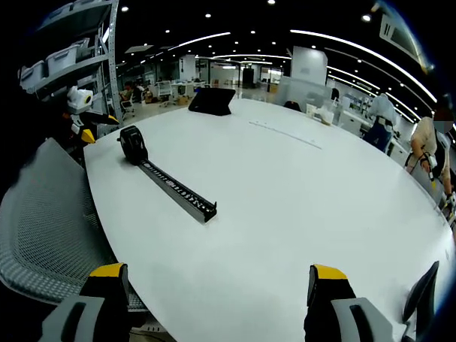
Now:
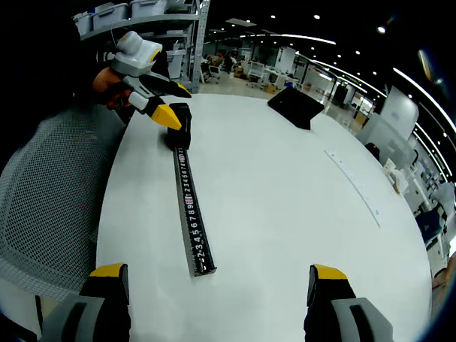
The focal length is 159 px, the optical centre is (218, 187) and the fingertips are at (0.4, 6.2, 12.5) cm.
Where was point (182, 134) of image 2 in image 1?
[140, 151]
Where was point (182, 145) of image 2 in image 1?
[143, 158]
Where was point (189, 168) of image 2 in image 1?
[159, 169]
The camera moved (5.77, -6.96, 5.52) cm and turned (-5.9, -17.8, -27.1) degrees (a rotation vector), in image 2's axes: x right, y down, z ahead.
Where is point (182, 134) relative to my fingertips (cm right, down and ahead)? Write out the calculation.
In image 1: (140, 151)
Lens distortion: too large to triangulate
Estimated depth ≈ 29.2 cm
Right of the camera ≈ -6.9 cm
Down from the camera ≈ -10.2 cm
Offset = (right, down, depth) − fingertips = (-6.9, -10.2, 29.2) − (0.4, 6.2, 12.5) = (-7.3, -16.4, 16.7) cm
If I closed now, would that point be between the fingertips? no
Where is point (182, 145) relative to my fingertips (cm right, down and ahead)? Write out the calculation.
In image 1: (143, 158)
Lens distortion: too large to triangulate
Estimated depth ≈ 30.3 cm
Right of the camera ≈ -7.0 cm
Down from the camera ≈ -8.3 cm
Offset = (right, down, depth) − fingertips = (-7.0, -8.3, 30.3) − (0.4, 6.2, 12.5) = (-7.4, -14.5, 17.8) cm
If I closed now, would that point be between the fingertips? no
